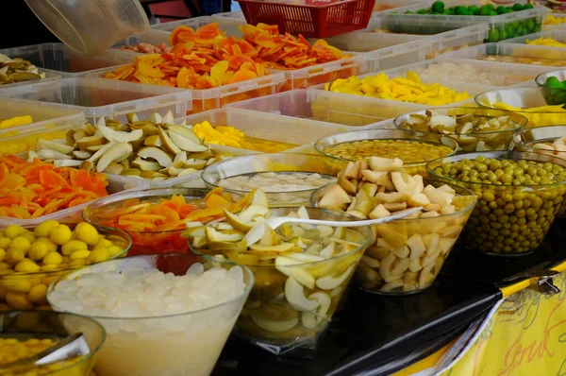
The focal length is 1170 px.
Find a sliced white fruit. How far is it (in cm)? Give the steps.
Pixel: (334, 280)
Opposite edges: (317, 286), (355, 266)
Size in pixels = sqrt((355 - 317)^2 + (286 - 266)^2) = 43 px
True size ≈ 5.3 cm
Distance from the camera = focal length * true size / size in pixels = 1170 * 5.3 / 43 = 144.2 cm
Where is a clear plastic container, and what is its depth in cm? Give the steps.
Pixel: (219, 93)
Opposite edges: (89, 76), (277, 91)
Size in pixels = sqrt((277 - 89)^2 + (91 - 76)^2) = 189 px
True size ≈ 42.5 cm
Distance from the camera = focal length * true size / size in pixels = 1170 * 42.5 / 189 = 263.1 cm
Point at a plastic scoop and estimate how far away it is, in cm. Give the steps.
Pixel: (287, 219)
Opposite edges: (245, 234), (421, 208)
Size in pixels = sqrt((421 - 245)^2 + (234 - 208)^2) = 178 px
True size ≈ 22.3 cm
Distance from the camera = focal length * true size / size in pixels = 1170 * 22.3 / 178 = 146.6 cm
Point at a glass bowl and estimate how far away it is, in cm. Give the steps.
Pixel: (274, 302)
Opposite edges: (252, 342), (356, 219)
Size in pixels = sqrt((356 - 252)^2 + (342 - 219)^2) = 161 px
True size ≈ 20.0 cm
Distance from the camera = focal length * true size / size in pixels = 1170 * 20.0 / 161 = 145.3 cm
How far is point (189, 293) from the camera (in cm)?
135.5
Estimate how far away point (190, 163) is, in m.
2.082
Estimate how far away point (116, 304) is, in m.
1.330
